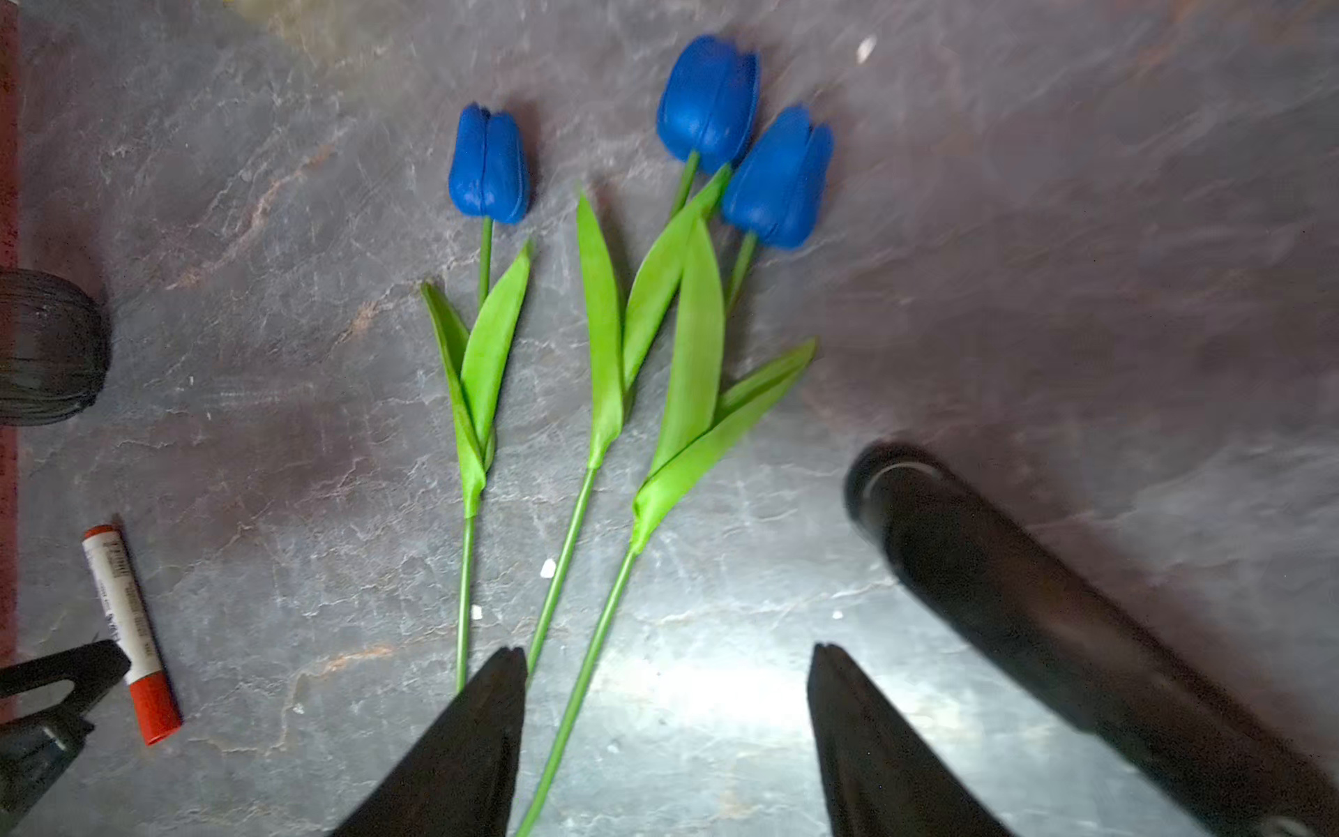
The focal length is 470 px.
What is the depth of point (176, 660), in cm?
31.3
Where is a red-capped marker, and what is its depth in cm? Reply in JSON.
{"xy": [104, 547], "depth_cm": 32.2}
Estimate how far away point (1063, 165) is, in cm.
15.8
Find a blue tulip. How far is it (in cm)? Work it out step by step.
Position in the image: (490, 176)
Edge pixels: (454, 156), (527, 170)
Apparent size = √((527 - 454)² + (170 - 156)²) = 74 px
Real size ≈ 3.1 cm
Depth = focal length × real size / apparent size = 470 × 3.1 / 74 = 19.7 cm
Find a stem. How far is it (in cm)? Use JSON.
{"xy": [630, 559], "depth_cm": 19.9}
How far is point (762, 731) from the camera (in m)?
0.188
